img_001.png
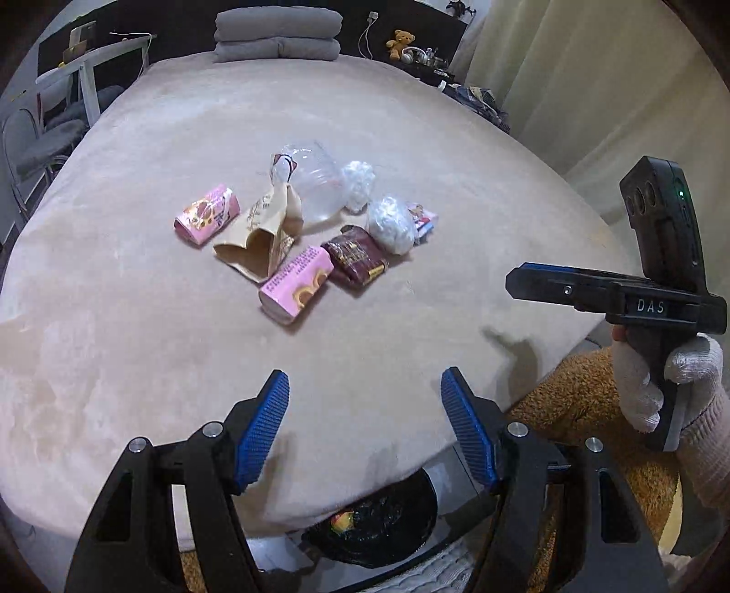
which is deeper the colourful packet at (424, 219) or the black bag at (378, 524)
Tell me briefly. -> I'd go with the black bag.
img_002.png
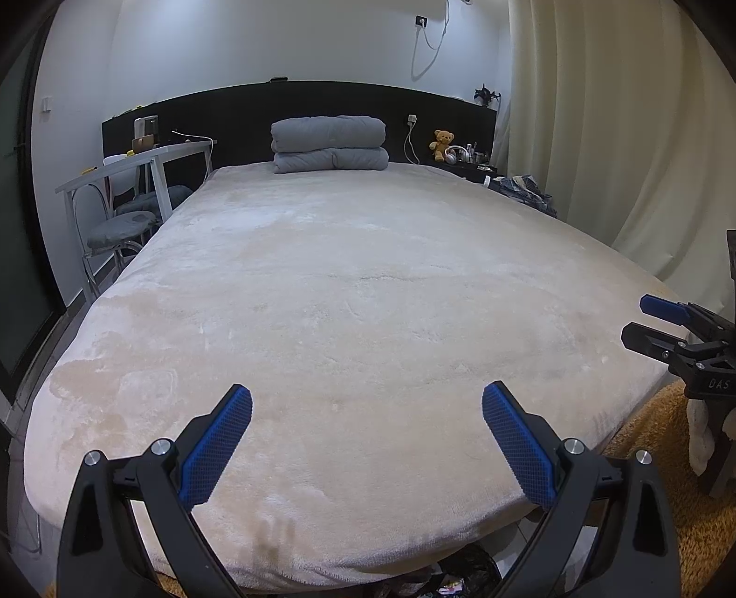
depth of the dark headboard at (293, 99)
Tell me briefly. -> Approximately 149.8 cm.
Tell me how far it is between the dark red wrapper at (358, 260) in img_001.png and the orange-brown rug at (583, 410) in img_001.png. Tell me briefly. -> My estimate is 30.3 cm.
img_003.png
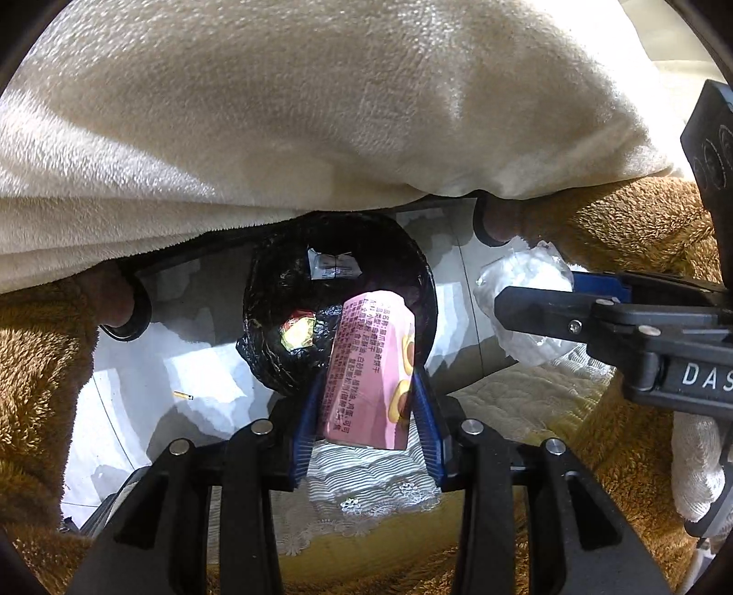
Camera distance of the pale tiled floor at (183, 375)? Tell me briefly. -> It's roughly 39.6 cm from the lens.
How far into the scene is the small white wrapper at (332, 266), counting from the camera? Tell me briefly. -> Around 43.4 cm.
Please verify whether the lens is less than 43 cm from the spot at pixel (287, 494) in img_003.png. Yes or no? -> yes
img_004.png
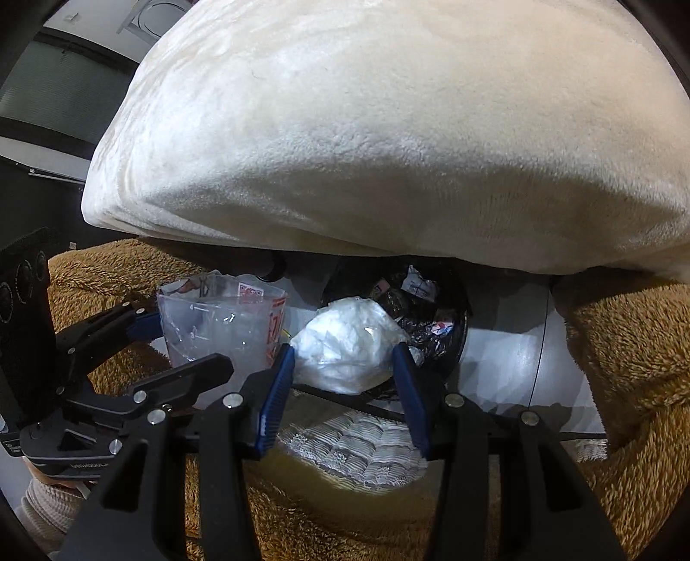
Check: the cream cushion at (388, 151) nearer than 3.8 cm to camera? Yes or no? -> no
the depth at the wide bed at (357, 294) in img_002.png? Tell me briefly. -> Looks like 38.6 cm.
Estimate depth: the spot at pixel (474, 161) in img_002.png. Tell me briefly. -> It's 193.7 cm away.
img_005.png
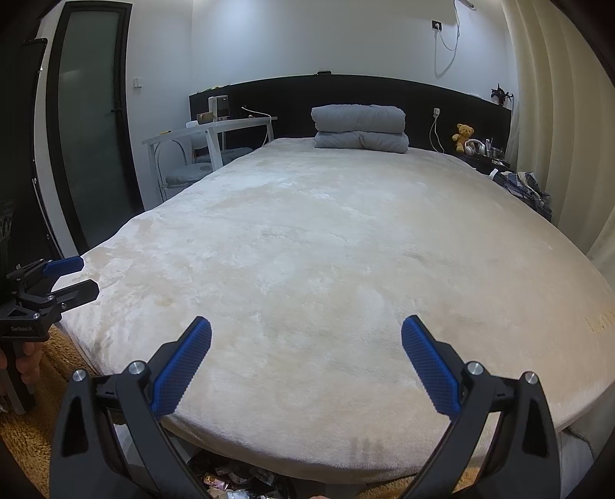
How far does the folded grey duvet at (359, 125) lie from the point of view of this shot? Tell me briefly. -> Depth: 129.5 cm.
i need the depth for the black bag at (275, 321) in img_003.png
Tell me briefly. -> About 40.8 cm from the camera.
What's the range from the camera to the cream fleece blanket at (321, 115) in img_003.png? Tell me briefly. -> Close to 6.9 cm.
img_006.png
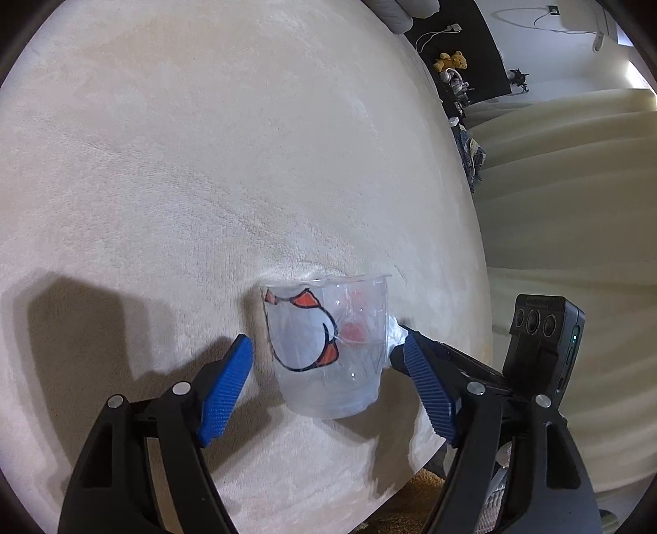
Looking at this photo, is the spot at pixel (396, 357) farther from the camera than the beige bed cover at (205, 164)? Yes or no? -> yes
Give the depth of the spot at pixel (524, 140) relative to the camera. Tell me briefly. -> 116.5 cm, roughly.
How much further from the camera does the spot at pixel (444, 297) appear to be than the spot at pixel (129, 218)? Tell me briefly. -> 30.5 cm, approximately.
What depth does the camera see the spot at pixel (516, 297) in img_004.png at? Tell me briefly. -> Close to 43.0 cm.
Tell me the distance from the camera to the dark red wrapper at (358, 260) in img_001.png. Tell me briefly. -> I'd say 24.5 cm.
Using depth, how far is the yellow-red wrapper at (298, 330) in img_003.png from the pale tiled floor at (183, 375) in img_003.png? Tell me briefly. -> Looks like 22.5 cm.
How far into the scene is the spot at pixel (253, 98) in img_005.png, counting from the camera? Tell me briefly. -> Looks like 170.4 cm.
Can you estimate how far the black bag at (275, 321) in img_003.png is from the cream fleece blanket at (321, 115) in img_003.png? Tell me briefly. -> My estimate is 37.0 cm.
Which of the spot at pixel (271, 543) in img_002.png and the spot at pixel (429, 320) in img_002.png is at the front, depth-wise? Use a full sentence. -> The closer one is the spot at pixel (271, 543) in img_002.png.
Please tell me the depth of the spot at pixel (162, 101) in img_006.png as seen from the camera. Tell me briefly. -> Looks like 9.7 cm.
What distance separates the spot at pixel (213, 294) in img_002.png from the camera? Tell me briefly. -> It's 35.0 cm away.
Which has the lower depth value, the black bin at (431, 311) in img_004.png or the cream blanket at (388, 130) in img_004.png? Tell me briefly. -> The cream blanket, I think.
